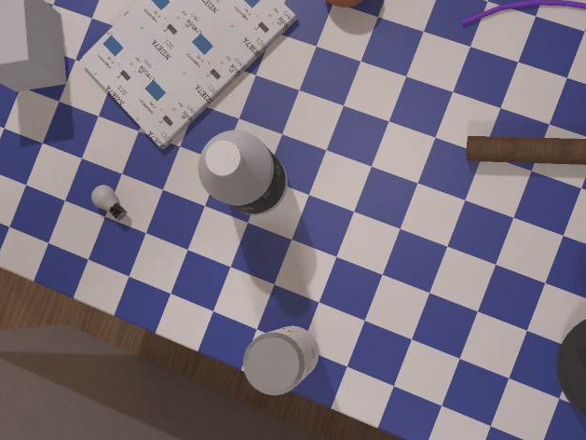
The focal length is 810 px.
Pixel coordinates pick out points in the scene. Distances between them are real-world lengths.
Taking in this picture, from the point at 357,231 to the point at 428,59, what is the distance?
7.43 inches

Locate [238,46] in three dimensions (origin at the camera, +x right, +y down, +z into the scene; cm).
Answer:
(-5.6, -18.1, 83.8)

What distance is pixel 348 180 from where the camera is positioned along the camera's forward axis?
82.3 centimetres

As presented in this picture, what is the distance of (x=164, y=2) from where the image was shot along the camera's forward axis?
33.56 inches

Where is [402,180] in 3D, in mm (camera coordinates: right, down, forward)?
(110, -40, 816)

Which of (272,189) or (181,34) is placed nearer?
(272,189)

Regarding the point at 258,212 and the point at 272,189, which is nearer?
the point at 272,189

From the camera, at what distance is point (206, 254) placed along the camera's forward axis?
2.741 ft

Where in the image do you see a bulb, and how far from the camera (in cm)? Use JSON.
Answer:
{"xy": [108, 201], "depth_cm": 83.2}

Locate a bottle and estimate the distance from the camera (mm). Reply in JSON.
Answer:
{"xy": [242, 172], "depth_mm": 696}

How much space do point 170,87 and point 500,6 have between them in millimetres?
345

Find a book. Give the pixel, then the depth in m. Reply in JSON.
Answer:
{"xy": [183, 54], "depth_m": 0.845}

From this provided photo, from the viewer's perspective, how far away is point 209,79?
83.9cm

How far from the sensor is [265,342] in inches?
26.97

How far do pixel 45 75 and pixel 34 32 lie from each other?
0.050 meters

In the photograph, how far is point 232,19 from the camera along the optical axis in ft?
2.759

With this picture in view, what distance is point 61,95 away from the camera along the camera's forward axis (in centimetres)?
87.1

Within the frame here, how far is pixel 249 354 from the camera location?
2.251ft

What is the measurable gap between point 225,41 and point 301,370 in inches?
14.16

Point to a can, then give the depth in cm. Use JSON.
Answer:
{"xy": [280, 360], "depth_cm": 68.2}
